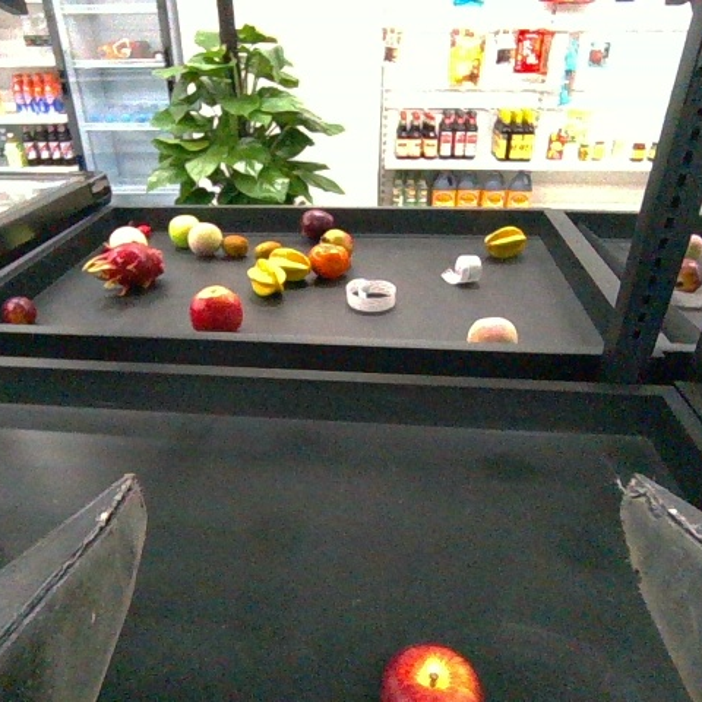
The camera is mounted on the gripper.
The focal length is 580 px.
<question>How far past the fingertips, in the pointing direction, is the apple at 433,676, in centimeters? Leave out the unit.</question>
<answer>18.6</answer>
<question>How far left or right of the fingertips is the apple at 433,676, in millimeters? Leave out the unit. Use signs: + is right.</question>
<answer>+76</answer>
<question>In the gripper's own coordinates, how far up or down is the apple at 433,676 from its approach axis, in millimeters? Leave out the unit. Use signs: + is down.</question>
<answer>+364</answer>
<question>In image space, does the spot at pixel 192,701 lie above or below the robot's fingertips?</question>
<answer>below</answer>
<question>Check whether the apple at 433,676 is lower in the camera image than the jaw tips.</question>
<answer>yes</answer>
